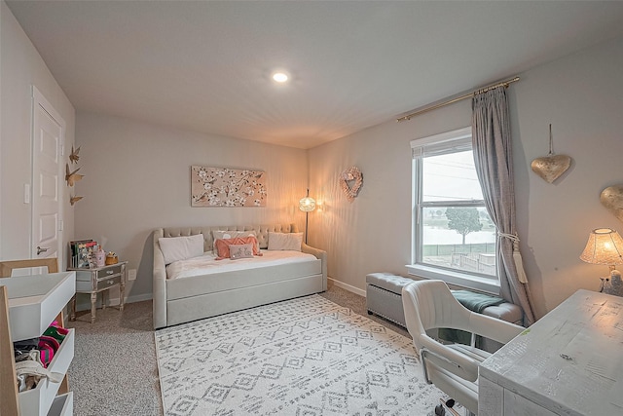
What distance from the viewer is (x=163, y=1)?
1.55 m

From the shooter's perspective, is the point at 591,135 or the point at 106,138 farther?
the point at 106,138

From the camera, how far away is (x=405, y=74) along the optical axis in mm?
2377

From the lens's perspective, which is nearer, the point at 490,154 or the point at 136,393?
the point at 136,393

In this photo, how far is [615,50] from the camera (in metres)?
1.89

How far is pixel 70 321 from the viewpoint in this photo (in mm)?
2926

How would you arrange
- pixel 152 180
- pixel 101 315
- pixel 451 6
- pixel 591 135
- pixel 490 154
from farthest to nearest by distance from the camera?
pixel 152 180 → pixel 101 315 → pixel 490 154 → pixel 591 135 → pixel 451 6

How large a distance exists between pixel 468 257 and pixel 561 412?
237 cm

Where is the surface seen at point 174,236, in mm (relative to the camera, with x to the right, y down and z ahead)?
(-2029, 419, 3910)

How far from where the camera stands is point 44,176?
2.28 metres

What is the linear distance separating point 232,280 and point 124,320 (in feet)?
4.15

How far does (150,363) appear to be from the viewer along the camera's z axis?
7.18ft

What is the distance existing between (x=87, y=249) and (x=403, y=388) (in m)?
3.59

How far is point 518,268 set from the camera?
2277 mm

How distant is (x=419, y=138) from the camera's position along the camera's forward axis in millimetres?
3201

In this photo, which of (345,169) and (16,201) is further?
(345,169)

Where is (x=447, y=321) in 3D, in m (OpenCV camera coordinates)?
(0.87, 0.73, 1.69)

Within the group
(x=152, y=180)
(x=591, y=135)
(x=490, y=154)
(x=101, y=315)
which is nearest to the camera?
(x=591, y=135)

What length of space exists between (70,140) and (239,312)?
9.44 ft

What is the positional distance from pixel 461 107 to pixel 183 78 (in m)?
2.81

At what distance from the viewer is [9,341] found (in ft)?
2.66

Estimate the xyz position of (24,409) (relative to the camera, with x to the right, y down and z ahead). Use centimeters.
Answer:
(-94, 66, 86)

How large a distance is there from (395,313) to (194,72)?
313 cm
